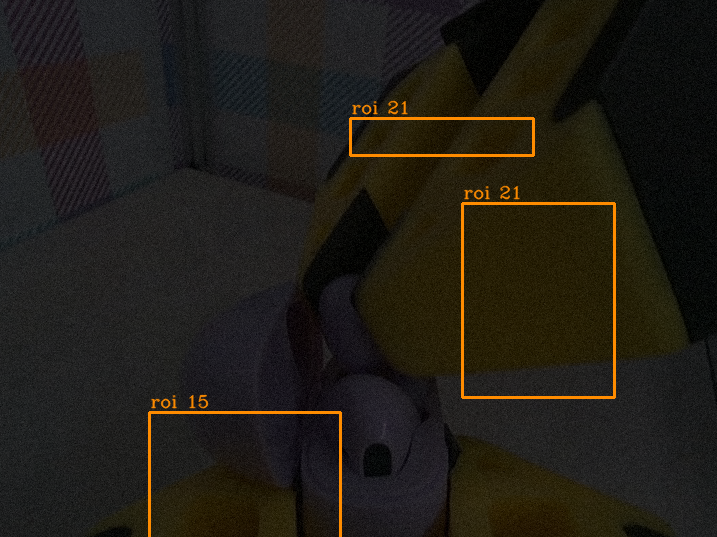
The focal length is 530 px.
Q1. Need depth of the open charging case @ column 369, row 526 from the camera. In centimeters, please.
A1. The camera is 6.3 centimetres from the open charging case @ column 369, row 526.

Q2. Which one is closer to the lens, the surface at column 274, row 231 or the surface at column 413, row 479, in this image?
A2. Pretty sure it's the surface at column 413, row 479.

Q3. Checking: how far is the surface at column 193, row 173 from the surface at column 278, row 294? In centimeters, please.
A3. My estimate is 75.8 centimetres.

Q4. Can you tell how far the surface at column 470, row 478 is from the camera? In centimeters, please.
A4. Roughly 7.1 centimetres.

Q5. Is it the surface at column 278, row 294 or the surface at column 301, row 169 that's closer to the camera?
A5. The surface at column 278, row 294, it seems.

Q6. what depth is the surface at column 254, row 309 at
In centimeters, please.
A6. I'd say 7.7 centimetres.

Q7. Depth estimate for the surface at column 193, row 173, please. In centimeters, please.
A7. That's 78.9 centimetres.

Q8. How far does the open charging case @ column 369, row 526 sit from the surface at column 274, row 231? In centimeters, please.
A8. ~60.8 centimetres

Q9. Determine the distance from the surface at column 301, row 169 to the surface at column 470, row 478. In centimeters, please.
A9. The distance is about 76.9 centimetres.

